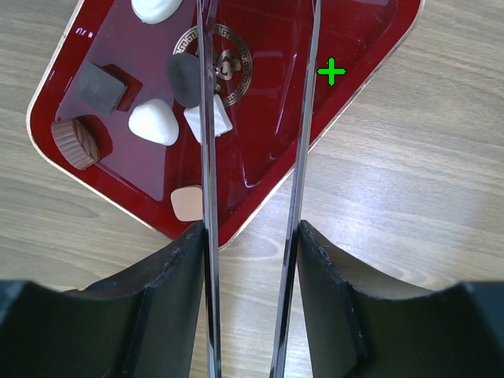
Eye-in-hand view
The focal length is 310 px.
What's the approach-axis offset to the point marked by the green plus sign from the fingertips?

115mm.

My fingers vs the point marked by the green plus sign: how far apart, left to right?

55mm to the right.

